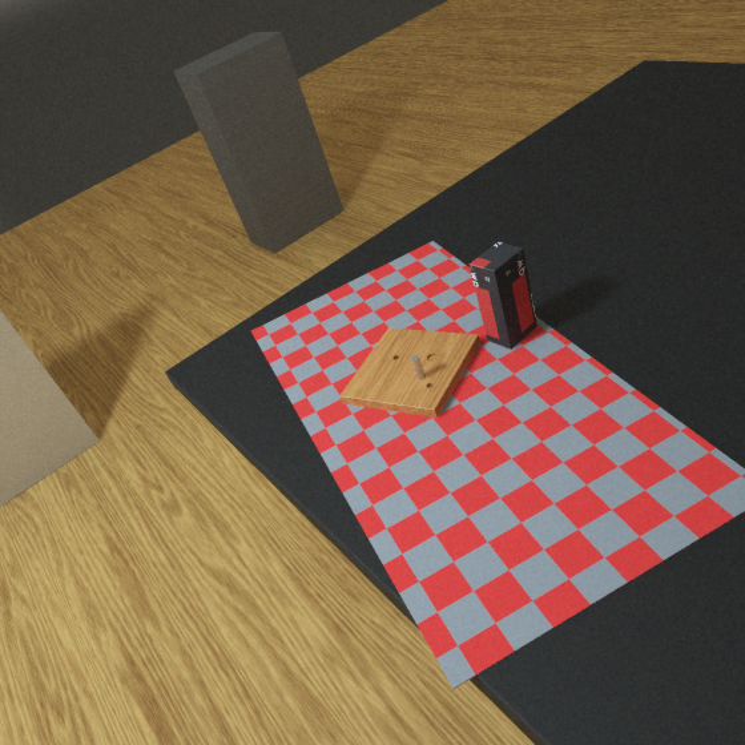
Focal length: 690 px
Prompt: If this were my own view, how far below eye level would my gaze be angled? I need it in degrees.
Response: 37

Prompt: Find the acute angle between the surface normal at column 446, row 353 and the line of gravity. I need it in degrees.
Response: 1

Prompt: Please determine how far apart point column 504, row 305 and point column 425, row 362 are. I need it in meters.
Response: 0.106

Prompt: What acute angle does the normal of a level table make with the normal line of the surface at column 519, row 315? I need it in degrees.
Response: 90

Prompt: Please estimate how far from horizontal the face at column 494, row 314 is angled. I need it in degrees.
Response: 90

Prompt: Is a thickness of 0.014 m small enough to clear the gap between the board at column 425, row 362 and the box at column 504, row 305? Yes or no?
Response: no

